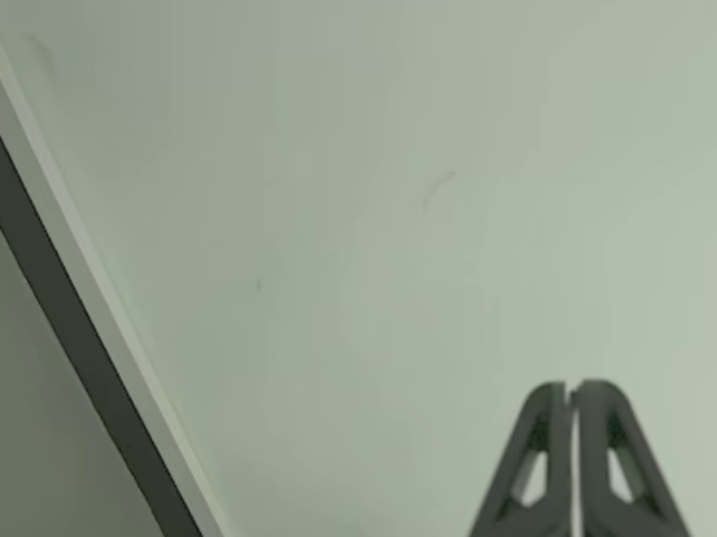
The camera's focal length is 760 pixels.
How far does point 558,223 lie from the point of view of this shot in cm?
Its depth is about 57.3 cm.
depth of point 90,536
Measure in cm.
74.6 cm or so.
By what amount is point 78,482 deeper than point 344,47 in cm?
Just about 18.2 cm.
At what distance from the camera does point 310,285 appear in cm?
The camera is 66.0 cm from point 310,285.
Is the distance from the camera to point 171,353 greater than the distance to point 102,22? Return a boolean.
true
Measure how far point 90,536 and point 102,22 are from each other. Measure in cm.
Just about 44.5 cm.
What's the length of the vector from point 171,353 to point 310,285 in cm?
Around 15.7 cm, point to point.
